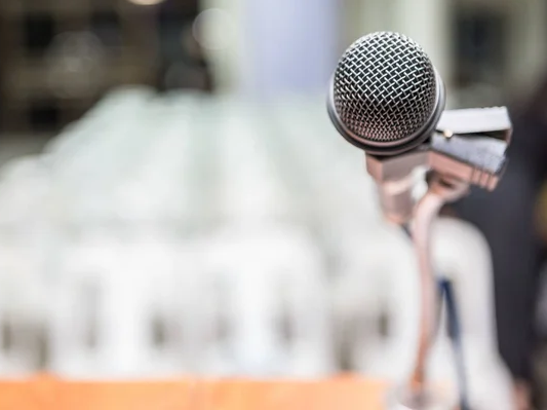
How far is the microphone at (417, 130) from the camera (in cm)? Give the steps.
Edges: (391, 31), (481, 187)
Actual span across the view ≈ 14.4 cm
Apparent span = sqrt((481 - 391)^2 + (187 - 31)^2) = 180 px
Focal length ≈ 860 px
Depth = focal length * actual span / apparent span = 860 * 14.4 / 180 = 68.8 cm
